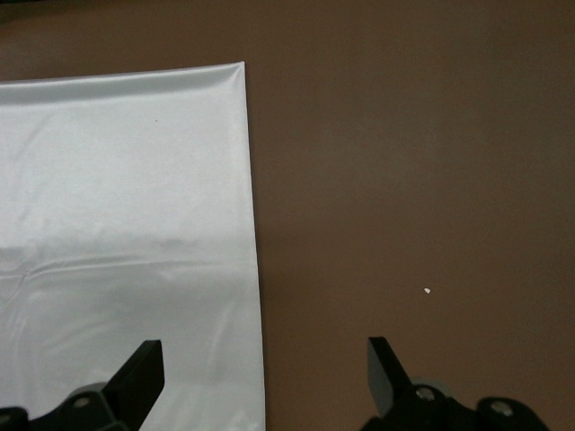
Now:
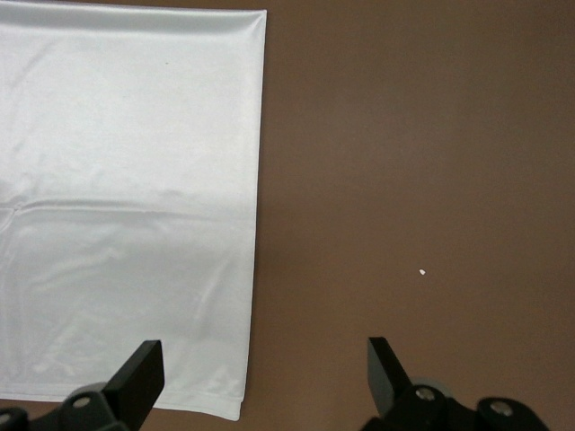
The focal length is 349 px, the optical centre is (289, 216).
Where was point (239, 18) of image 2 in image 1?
[219, 72]
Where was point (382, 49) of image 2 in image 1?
[356, 83]
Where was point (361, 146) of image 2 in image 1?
[349, 175]
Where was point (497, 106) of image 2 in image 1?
[474, 121]
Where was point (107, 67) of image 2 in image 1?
[101, 131]
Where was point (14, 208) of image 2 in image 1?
[23, 275]
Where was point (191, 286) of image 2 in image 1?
[201, 332]
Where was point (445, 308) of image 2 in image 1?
[455, 324]
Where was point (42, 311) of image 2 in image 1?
[56, 373]
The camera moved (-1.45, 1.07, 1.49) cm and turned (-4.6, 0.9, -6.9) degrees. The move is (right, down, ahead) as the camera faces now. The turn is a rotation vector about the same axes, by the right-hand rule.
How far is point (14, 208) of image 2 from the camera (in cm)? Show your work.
Same point in image 1: (23, 275)
Lens distortion: small
With the camera's turn undone = (23, 275) rotated by (4.6, -0.9, 6.9) degrees = (13, 214)
Disparity in y = 214 - 208 = 6 px, too small to triangulate
Depth ~ 60.6 cm
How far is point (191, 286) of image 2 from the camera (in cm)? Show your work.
Same point in image 1: (201, 332)
Lens distortion: small
With the camera's turn undone = (201, 332) rotated by (4.6, -0.9, 6.9) degrees = (186, 291)
Disparity in x = 186 - 191 = -5 px, too small to triangulate
Depth ~ 61.7 cm
